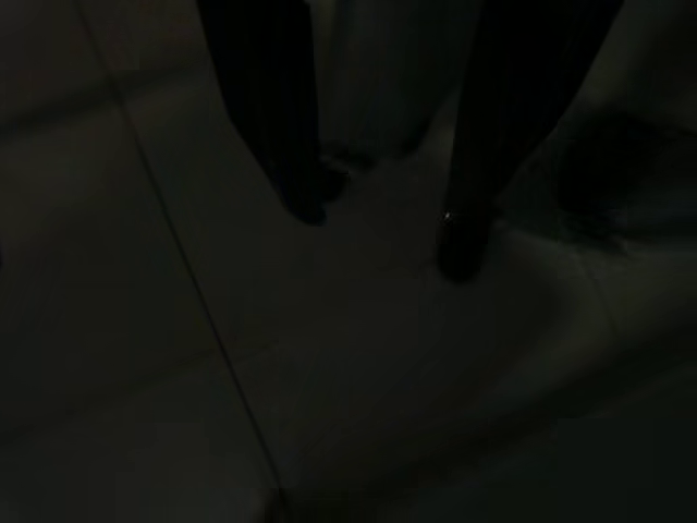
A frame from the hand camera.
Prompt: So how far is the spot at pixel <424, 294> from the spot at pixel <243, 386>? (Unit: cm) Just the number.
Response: 29.1

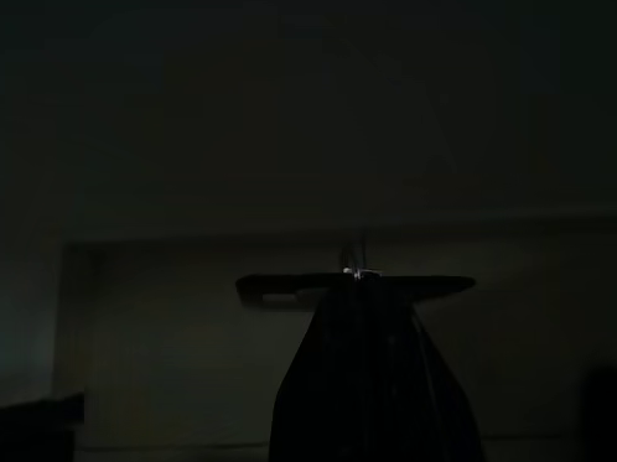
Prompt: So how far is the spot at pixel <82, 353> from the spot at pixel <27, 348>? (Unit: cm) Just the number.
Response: 10.2

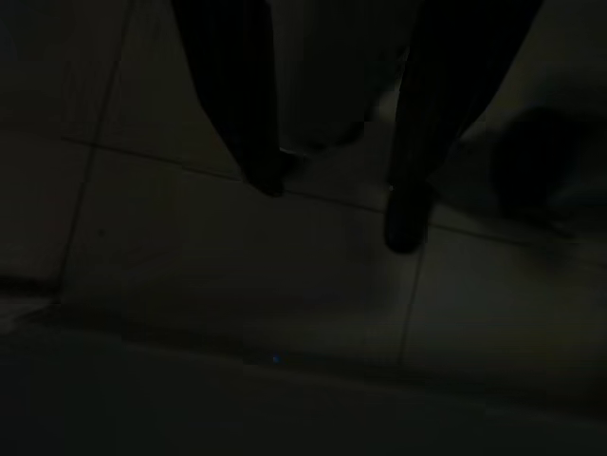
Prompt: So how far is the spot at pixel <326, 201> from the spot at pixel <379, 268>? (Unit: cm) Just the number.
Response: 15.0

